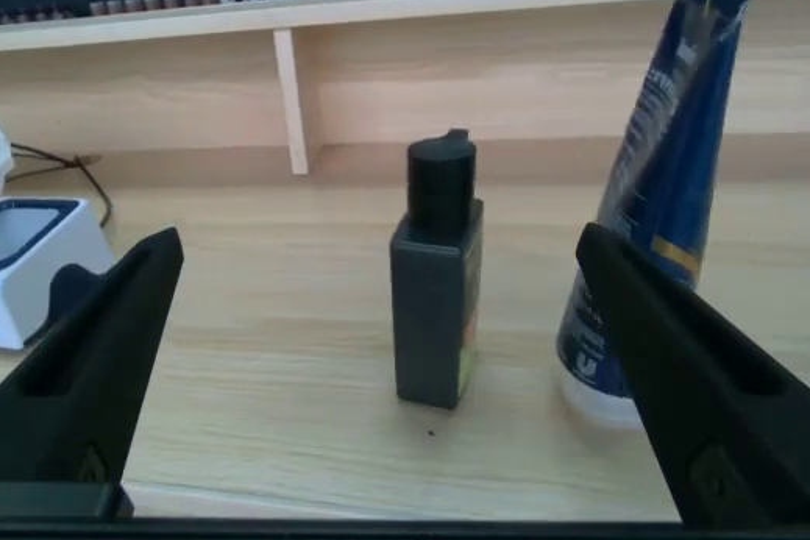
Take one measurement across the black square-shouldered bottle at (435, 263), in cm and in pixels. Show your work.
Real span ≈ 13.5 cm
Opposite edges: (430, 404), (440, 137)
Span in the image = sqrt((440 - 430)^2 + (404 - 137)^2) = 267 px
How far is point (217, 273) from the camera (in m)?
0.405
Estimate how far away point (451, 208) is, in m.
0.222
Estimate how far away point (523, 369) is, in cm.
28.5
